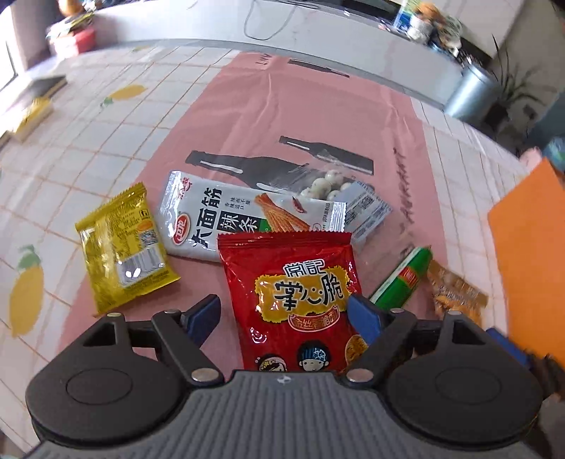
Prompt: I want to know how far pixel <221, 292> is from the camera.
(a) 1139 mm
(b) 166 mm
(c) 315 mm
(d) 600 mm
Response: (b) 166 mm

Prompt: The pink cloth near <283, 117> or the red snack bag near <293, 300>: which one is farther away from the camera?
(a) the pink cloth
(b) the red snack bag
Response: (a) the pink cloth

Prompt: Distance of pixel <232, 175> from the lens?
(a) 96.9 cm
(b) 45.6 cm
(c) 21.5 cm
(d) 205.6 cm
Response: (c) 21.5 cm

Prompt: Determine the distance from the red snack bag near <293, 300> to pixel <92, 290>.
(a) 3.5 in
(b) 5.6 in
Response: (b) 5.6 in

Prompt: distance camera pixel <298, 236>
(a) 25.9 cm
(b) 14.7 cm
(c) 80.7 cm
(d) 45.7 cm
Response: (b) 14.7 cm

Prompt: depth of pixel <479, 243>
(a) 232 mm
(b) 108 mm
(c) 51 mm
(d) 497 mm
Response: (a) 232 mm

